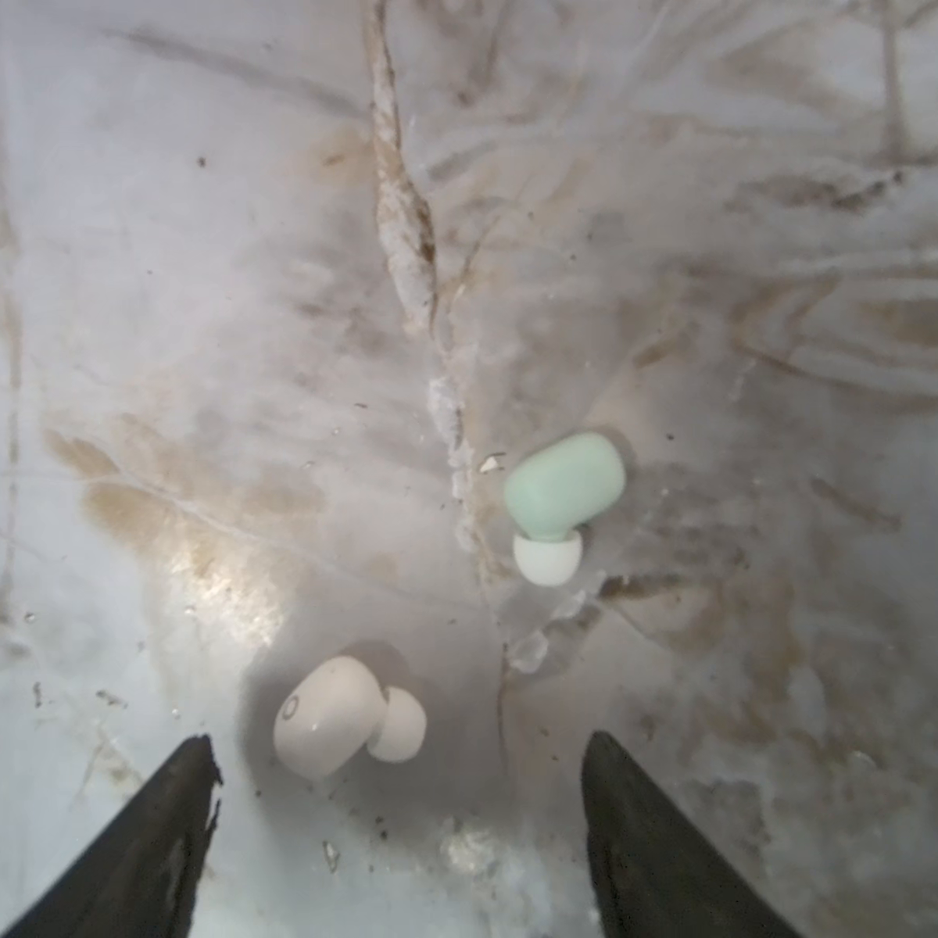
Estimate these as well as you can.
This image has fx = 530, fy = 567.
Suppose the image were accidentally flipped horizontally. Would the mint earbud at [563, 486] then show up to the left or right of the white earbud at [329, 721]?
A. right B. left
B

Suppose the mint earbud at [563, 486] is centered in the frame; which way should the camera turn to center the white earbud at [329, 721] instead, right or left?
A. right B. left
B

